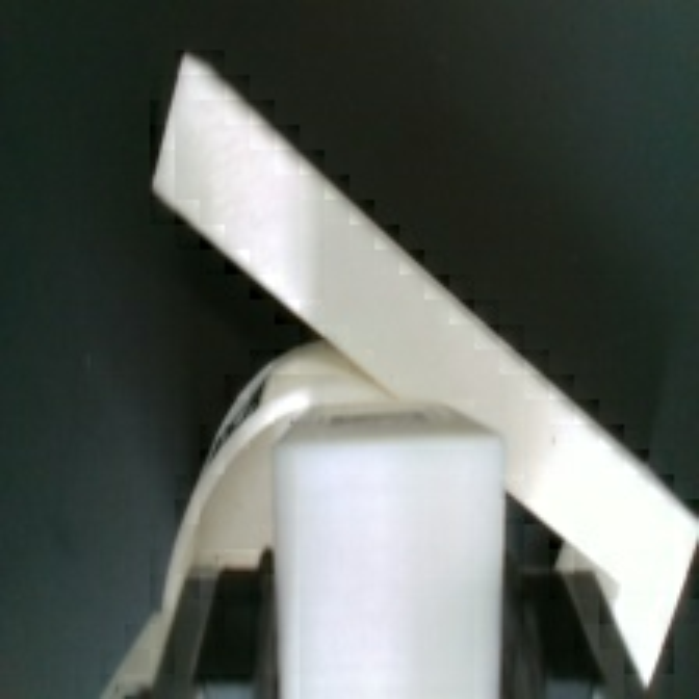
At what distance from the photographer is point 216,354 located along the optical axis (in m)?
0.16

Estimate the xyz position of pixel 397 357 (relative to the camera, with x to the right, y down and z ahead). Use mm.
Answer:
(12, 2, 134)

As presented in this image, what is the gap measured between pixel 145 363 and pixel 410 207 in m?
0.09

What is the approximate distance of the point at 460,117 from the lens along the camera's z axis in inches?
6.17

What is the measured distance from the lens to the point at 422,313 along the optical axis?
133 mm

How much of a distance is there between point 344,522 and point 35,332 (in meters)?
0.13

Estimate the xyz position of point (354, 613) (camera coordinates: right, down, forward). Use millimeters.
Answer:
(0, 24, 78)

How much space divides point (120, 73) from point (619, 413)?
0.579 ft

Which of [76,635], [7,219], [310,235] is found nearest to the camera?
[310,235]

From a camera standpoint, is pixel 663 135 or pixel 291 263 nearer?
pixel 291 263

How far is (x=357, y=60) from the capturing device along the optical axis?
5.98 inches

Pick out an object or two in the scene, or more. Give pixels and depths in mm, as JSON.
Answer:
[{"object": "white stool leg", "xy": [382, 563], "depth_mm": 77}]

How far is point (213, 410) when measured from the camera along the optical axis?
0.537 feet

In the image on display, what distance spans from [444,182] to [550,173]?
0.04 metres

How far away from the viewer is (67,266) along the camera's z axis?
154mm

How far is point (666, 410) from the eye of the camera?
0.18 m

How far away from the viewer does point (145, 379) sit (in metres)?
0.16

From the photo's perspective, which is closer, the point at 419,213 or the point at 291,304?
the point at 291,304
